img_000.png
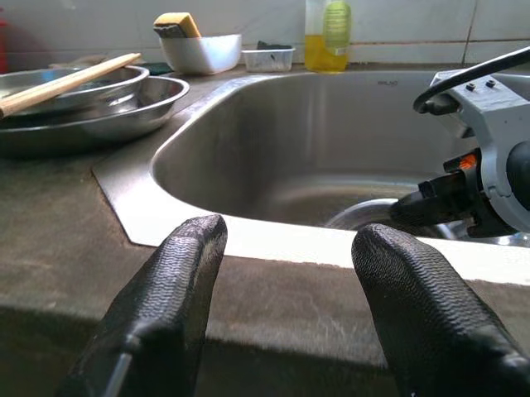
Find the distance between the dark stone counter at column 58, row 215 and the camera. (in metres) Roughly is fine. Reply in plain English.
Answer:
The camera is 0.17 m from the dark stone counter at column 58, row 215.
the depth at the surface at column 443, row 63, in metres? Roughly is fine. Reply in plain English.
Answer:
That's 0.55 m.
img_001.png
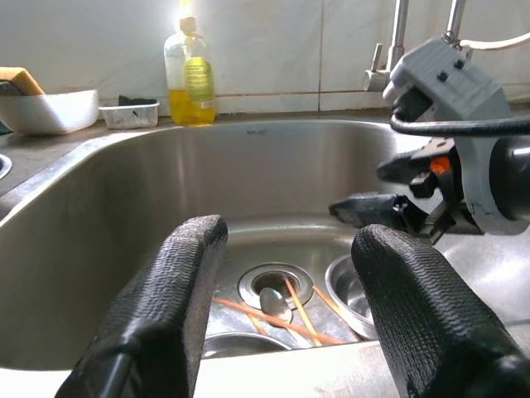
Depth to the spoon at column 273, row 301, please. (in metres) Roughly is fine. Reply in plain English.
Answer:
It's 0.45 m away.
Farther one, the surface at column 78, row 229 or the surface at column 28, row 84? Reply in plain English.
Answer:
Looks like the surface at column 28, row 84.
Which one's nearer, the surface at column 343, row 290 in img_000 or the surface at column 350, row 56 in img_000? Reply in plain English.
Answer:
The nearer one is the surface at column 343, row 290 in img_000.
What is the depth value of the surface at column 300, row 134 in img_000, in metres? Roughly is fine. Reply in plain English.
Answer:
Estimated at 0.56 m.
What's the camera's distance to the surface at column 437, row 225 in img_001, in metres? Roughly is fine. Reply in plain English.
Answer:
0.21 m, roughly.
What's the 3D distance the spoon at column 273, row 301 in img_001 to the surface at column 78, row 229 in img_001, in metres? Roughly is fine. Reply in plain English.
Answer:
I'd say 0.25 m.
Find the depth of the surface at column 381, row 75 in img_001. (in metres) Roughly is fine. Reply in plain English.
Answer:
Its depth is about 0.49 m.
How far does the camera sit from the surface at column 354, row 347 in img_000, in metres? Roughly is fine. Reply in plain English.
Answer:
I'd estimate 0.10 m.
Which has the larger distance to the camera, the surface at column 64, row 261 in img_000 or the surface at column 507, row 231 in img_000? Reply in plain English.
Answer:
The surface at column 507, row 231 in img_000.
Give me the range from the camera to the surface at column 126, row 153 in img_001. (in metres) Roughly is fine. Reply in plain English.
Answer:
Estimated at 0.46 m.
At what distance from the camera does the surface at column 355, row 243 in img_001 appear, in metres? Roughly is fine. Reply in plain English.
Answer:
Maybe 0.11 m.
